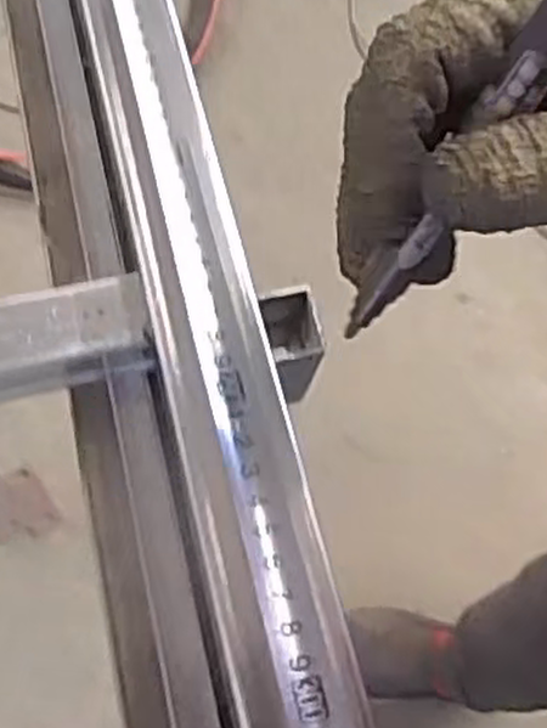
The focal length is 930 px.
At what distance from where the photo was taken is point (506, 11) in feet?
0.799

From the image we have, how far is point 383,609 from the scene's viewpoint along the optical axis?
117.2cm

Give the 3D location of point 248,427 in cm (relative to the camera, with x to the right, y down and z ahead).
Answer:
(-0.9, 2.1, 32.3)

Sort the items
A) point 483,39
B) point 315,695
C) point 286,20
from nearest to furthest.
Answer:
1. point 483,39
2. point 315,695
3. point 286,20

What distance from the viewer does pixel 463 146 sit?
23.2cm

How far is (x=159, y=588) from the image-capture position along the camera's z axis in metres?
0.357

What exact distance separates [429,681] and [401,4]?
44.95 inches

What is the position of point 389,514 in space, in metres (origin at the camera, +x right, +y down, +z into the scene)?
(0.146, 0.187, 1.228)

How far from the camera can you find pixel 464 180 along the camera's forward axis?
0.230 metres

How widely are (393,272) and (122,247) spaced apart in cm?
17.6

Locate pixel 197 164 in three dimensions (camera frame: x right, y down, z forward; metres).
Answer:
(-0.030, -0.080, 0.365)

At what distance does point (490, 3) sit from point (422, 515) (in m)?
1.035

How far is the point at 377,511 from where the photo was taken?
122.8 cm

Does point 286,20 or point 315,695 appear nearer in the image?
point 315,695

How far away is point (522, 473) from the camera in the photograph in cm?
123.7

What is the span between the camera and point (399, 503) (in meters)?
1.232

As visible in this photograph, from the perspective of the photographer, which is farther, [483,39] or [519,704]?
[519,704]

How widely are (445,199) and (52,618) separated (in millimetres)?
1031

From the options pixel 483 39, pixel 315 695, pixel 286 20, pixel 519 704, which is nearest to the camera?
pixel 483 39

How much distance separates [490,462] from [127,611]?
3.104ft

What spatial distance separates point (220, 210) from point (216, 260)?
0.027m

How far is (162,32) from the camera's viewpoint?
1.266 ft
